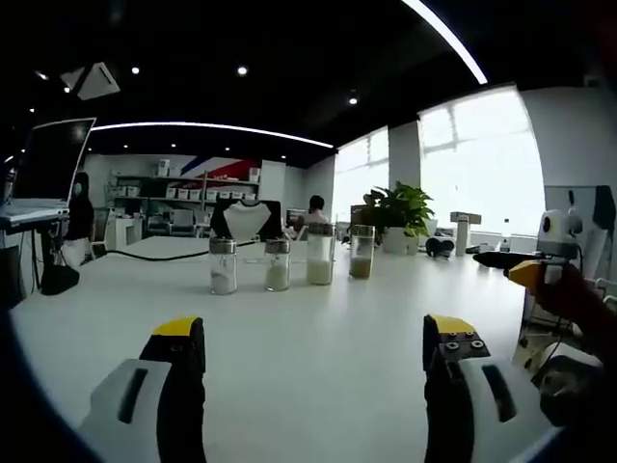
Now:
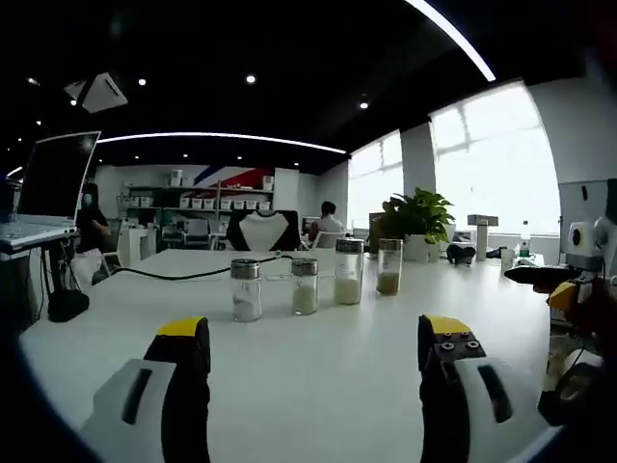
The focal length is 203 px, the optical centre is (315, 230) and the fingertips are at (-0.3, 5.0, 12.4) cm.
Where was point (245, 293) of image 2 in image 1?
[222, 268]
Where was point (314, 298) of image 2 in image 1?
[286, 276]
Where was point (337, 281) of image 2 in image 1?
[310, 263]
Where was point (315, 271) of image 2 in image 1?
[287, 249]
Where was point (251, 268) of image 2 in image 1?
[228, 244]
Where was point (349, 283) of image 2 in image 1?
[322, 265]
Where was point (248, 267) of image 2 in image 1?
[225, 242]
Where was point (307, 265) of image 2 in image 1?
[279, 243]
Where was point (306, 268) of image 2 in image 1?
[278, 246]
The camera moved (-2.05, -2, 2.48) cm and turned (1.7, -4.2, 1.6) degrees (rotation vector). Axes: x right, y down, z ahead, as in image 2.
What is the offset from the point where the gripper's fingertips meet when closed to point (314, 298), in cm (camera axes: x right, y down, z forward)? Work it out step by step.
In image 1: (286, 276)
Lens distortion: too large to triangulate
Depth by eye ≈ 31.6 cm
Right of the camera ≈ -0.1 cm
Down from the camera ≈ 10.9 cm
From the fingertips = (right, down, depth) - fingertips = (-0.1, 10.9, 31.6) - (-0.3, 5.0, 12.4) = (0.2, 5.9, 19.2) cm
Would the fingertips close on that exact spot? no
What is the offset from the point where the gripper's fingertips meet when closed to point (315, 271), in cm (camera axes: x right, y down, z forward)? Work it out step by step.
In image 1: (287, 249)
Lens distortion: small
With the camera's turn undone = (287, 249) rotated by (-1.7, 4.2, -1.6) degrees = (303, 256)
Parallax in y = 256 - 271 = -15 px
Pixels from centre = 256 - 230 = 26 px
Depth = (focal length · move down - pixels from centre · move ahead) / parallax = (203 · (-2) - 26 · 2.48) / (-15) = (-406 - 64.48) / (-15) = -470.48 / (-15) = 31.4 cm
Right of the camera = (x - centre x) · depth / focal length = (315 - 315) · 31.4 / 203 = 0.0 cm
Down from the camera = (y - centre y) · depth / focal length = (271 - 230) · 31.4 / 203 = 6.3 cm
From the fingertips = (right, down, depth) - fingertips = (0.0, 6.3, 31.4) - (-0.3, 5.0, 12.4) = (0.3, 1.3, 19.0) cm
Would the fingertips close on that exact spot? no
